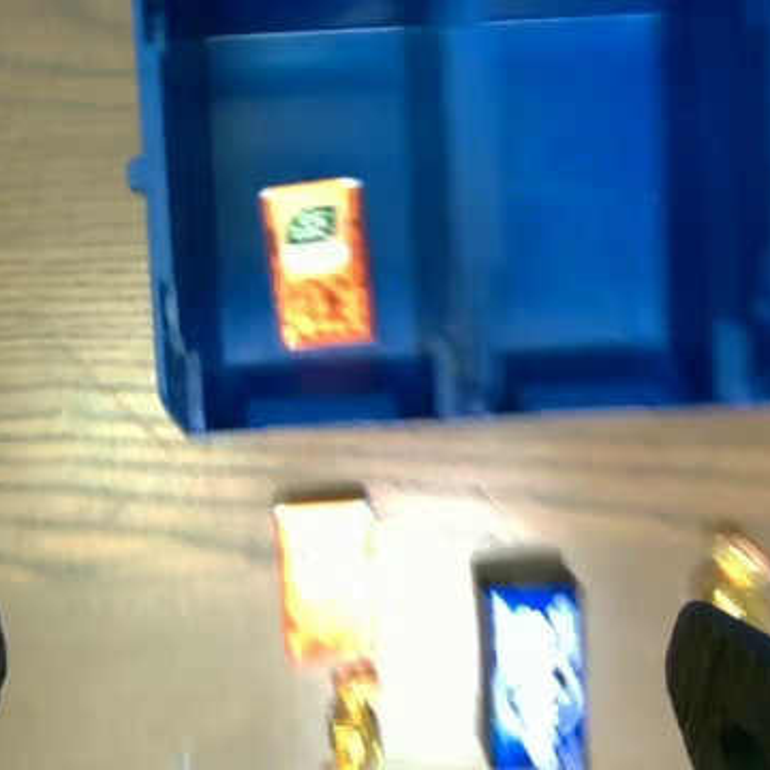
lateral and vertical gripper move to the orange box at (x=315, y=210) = 15mm left and 17mm up.
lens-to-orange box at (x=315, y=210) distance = 263mm.
